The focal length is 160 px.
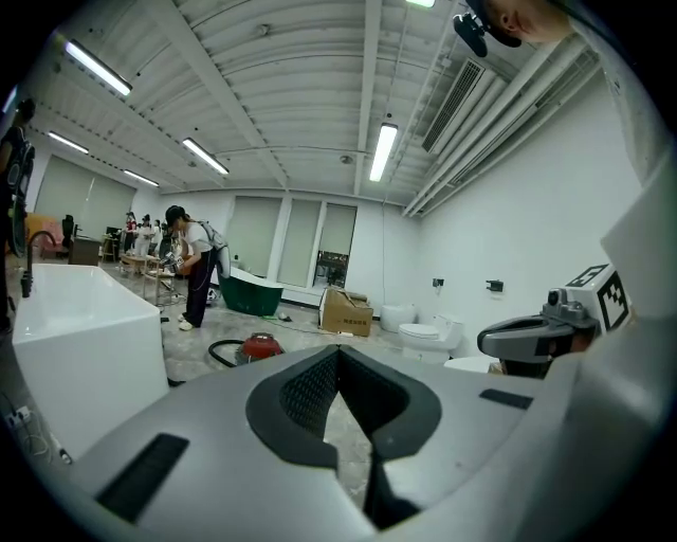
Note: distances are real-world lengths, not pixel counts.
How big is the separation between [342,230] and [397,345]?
8.667ft

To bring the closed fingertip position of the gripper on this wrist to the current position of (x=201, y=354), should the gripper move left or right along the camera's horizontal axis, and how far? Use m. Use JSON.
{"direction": "left", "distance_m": 1.191}

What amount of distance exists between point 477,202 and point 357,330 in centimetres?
243.6

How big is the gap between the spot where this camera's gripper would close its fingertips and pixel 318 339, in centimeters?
206.4

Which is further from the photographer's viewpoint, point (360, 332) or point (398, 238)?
point (398, 238)

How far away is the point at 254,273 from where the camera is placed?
365.1cm

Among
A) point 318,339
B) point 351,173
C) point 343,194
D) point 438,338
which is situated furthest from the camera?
point 343,194

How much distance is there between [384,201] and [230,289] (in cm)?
342.2

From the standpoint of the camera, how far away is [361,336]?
2.296 meters

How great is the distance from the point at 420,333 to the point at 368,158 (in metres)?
2.678

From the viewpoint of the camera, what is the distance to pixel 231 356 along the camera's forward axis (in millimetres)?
1166

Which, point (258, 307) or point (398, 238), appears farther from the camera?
point (398, 238)

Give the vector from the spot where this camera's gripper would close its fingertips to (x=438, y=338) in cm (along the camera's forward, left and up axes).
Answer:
(137.8, -110.0, -71.8)

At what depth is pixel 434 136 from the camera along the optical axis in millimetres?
1345

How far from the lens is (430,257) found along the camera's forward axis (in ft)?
9.068

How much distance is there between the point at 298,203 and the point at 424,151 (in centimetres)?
291.3

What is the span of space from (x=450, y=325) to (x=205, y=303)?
2.773 metres

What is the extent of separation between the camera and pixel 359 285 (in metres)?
3.438

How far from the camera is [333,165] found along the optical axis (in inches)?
105.99

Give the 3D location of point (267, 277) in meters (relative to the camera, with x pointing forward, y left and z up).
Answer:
(3.566, 1.640, -0.239)

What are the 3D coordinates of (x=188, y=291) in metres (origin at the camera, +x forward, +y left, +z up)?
(1.421, 1.686, -0.273)

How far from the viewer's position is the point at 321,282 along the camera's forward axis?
11.896ft

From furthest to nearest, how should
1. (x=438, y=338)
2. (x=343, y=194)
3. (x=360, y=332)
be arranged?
(x=343, y=194)
(x=360, y=332)
(x=438, y=338)

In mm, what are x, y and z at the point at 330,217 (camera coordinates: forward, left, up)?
(3675, 152, 1190)

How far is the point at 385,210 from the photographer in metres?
3.480

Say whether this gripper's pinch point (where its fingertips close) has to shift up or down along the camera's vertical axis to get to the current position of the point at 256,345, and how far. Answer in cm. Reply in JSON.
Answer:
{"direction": "down", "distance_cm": 38.6}

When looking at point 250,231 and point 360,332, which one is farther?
point 250,231
